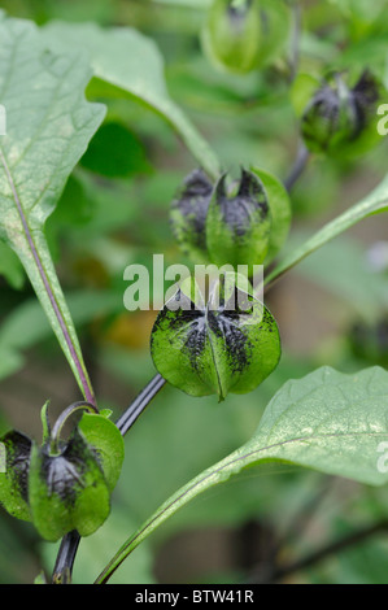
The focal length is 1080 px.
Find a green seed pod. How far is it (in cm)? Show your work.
Pixel: (216, 339)
Edges: (151, 340), (278, 336)
Size in pixels = √((278 − 151)² + (340 − 336)²) = 127 px
Real size ≈ 2.9 cm
Distance from the camera = focal length × real size / size in pixels = 1080 × 2.9 / 127 = 24.7 cm
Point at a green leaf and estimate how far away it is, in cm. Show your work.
Pixel: (131, 74)
Edges: (52, 22), (219, 171)
Size in pixels = √((219 − 52)² + (171 − 22)²) = 224 px
Real size ≈ 6.8 cm
Distance from the camera = focal length × real size / size in pixels = 1080 × 6.8 / 224 = 32.8 cm
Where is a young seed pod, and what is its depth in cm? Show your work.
Pixel: (239, 222)
Edges: (234, 266), (245, 170)
Size in pixels = √((245 − 234)² + (266 − 170)²) = 97 px
Real size ≈ 2.4 cm
Distance from the camera = focal length × real size / size in pixels = 1080 × 2.4 / 97 = 26.7 cm
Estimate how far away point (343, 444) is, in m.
0.237
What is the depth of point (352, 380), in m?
0.254
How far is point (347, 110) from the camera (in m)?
0.305
